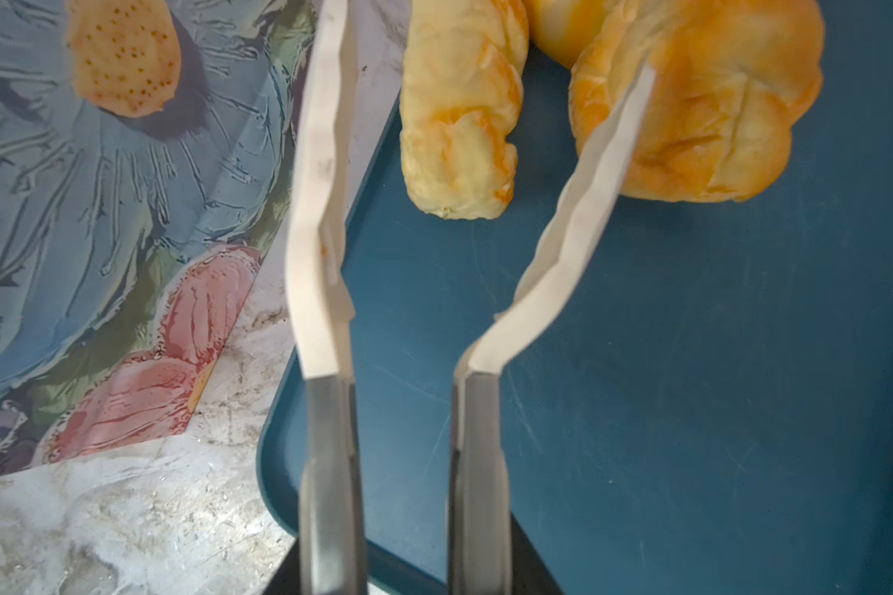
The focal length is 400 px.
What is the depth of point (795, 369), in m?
0.177
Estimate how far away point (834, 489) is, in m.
0.170
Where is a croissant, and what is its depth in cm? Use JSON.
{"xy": [468, 30], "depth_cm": 15.6}
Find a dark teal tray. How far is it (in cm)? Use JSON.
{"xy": [727, 398], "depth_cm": 17.8}
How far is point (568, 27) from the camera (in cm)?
18.4
